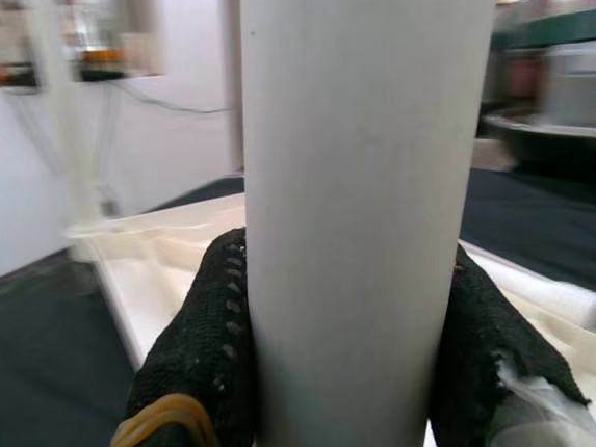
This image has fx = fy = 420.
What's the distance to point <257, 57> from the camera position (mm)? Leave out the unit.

55

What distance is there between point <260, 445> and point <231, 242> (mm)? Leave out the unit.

35

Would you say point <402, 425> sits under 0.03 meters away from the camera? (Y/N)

N

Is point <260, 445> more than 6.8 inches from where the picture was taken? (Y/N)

N

